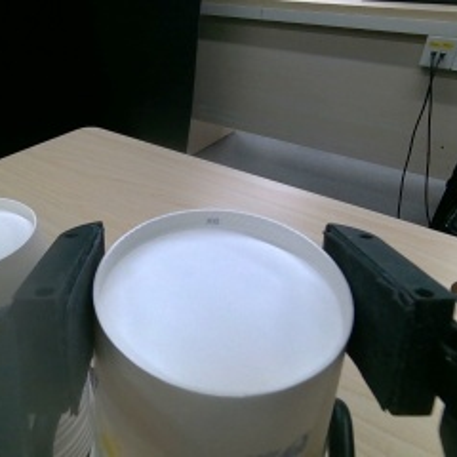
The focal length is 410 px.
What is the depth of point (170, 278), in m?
0.087
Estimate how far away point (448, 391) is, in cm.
6.9
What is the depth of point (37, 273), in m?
0.078
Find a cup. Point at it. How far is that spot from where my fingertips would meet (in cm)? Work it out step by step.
Where the fingertips would meet: at (208, 259), depth ~ 11.2 cm
Cup: at (223, 292), depth ~ 8.5 cm
Forward = object depth - fingertip depth = 8.5 - 11.2 = -2.7 cm
Right of the fingertips ~ 0.1 cm
Down from the fingertips ~ 0.5 cm
Total distance = sqrt(forward**2 + right**2 + down**2) = sqrt((-2.7)**2 + 0.1**2 + 0.5**2) = 2.7 cm
